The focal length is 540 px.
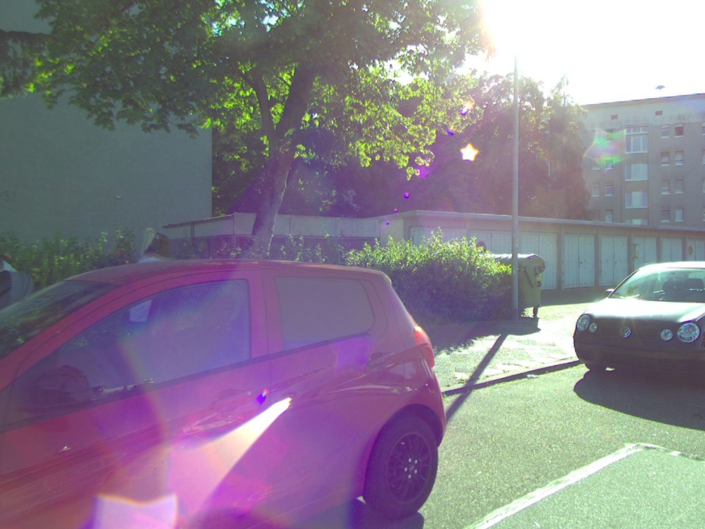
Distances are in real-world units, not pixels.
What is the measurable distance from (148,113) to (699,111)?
5764 centimetres

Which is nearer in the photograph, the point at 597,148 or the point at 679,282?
the point at 679,282

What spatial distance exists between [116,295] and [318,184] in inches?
1405

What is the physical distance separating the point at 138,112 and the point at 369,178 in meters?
25.3

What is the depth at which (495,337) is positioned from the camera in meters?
9.14

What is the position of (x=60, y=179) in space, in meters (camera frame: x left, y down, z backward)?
(9.65, -2.71, -17.88)

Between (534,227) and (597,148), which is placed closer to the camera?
(534,227)

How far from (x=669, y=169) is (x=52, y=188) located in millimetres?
53436

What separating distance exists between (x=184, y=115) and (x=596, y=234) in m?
20.8

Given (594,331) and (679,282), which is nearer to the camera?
(594,331)

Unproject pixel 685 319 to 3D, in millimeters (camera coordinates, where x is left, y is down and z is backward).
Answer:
(-3776, 595, -6019)

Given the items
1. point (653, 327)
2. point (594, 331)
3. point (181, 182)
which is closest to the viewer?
point (653, 327)

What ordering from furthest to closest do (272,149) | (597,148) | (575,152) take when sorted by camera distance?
(597,148)
(575,152)
(272,149)

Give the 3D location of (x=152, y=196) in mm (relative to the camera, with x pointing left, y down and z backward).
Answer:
(7981, -2603, -21533)

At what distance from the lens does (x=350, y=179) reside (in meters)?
31.7

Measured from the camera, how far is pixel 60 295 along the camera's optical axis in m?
2.39

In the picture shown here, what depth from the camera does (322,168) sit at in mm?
30937

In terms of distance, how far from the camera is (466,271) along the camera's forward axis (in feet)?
35.4

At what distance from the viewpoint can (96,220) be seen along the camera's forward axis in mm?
19139

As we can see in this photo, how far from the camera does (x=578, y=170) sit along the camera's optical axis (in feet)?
165

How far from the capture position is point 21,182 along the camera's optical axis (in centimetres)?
1667

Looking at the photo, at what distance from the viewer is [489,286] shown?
11.4 m

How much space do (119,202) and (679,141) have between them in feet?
170
